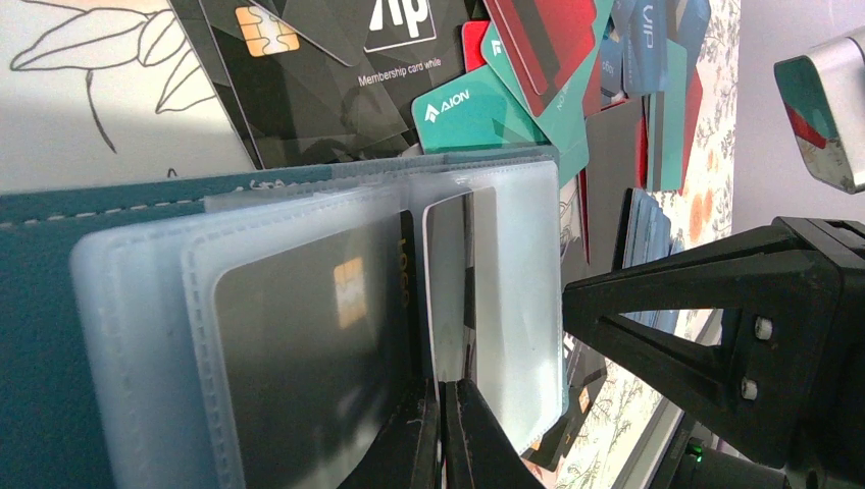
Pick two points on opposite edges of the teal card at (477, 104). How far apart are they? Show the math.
Actual span: about 2.2 cm
Endpoints: (475, 69), (481, 148)
Span in the image = sqrt((481 - 475)^2 + (148 - 69)^2) = 79 px
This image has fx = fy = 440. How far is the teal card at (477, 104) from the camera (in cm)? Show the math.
Depth = focal length * actual span / span in the image = 440 * 2.2 / 79 = 12.3 cm
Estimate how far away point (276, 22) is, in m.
0.084
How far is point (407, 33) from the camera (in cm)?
10.8
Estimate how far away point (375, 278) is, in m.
0.097
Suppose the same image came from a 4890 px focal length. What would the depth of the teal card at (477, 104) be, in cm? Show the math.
Depth = focal length * actual span / span in the image = 4890 * 2.2 / 79 = 136.2 cm
